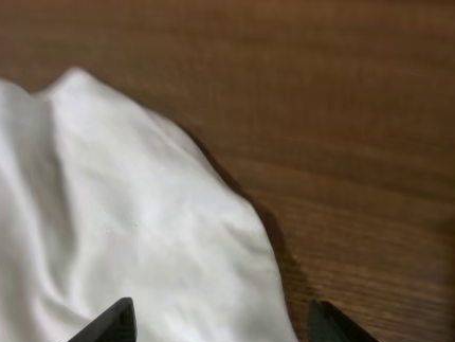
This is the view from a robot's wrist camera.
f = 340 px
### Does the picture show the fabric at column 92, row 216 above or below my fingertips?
Above

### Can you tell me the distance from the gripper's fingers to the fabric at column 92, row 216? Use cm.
Approximately 10 centimetres

